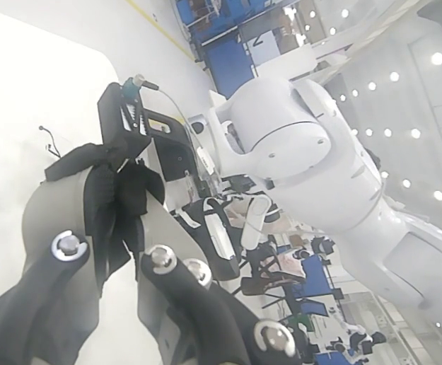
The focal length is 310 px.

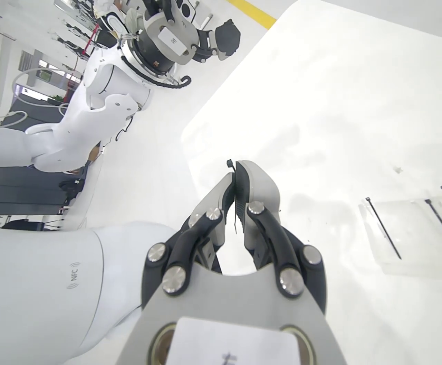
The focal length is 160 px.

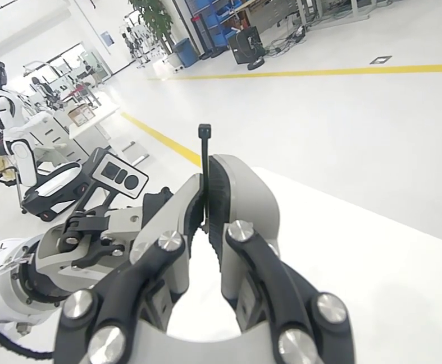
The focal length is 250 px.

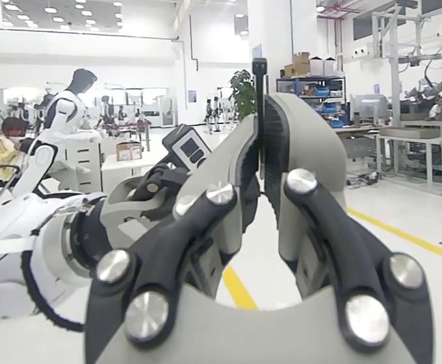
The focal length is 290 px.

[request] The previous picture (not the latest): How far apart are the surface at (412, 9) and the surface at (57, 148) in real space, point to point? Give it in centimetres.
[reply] 428 cm
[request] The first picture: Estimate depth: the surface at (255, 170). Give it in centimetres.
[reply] 35 cm
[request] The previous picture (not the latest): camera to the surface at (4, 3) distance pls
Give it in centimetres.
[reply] 546 cm
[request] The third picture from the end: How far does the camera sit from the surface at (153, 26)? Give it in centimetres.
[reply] 21 cm
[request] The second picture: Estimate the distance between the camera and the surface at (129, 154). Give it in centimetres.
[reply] 271 cm
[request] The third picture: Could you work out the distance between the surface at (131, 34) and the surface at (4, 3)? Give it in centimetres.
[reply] 297 cm
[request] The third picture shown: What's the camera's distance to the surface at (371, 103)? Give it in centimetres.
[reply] 177 cm
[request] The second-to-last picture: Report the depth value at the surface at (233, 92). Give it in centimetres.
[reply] 310 cm
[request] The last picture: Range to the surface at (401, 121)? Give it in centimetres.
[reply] 390 cm
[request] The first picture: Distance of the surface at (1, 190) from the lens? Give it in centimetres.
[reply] 29 cm
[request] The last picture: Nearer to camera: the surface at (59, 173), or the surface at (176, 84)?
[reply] the surface at (59, 173)
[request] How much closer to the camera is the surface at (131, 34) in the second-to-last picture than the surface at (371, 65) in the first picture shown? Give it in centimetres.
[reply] 285 cm
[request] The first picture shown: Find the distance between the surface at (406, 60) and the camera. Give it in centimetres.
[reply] 891 cm
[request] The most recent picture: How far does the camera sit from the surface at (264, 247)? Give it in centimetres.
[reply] 247 cm
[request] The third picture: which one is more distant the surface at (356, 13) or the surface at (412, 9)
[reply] the surface at (356, 13)
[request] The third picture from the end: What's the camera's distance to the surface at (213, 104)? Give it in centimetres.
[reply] 55 cm
